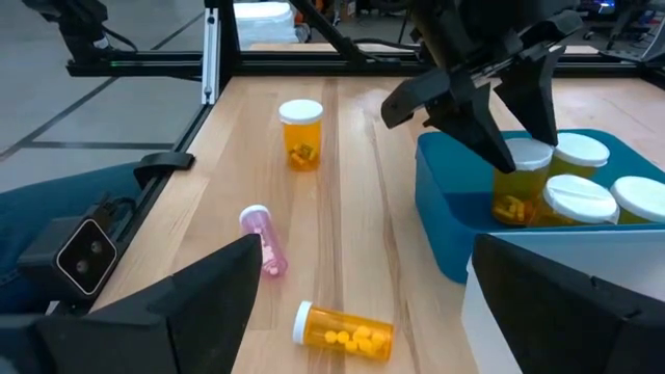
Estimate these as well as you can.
Keeping the gripper fixed, to line up with it the teal bin at [453, 172] would have to be pushed in this view to the left.
The white cap at [578, 197] is out of line with the gripper, and to fix that it must be moved in the image to the left.
Horizontal move in the image needed to bring the slim pink bottle at [255, 216] to the white cap at [578, 197]: right.
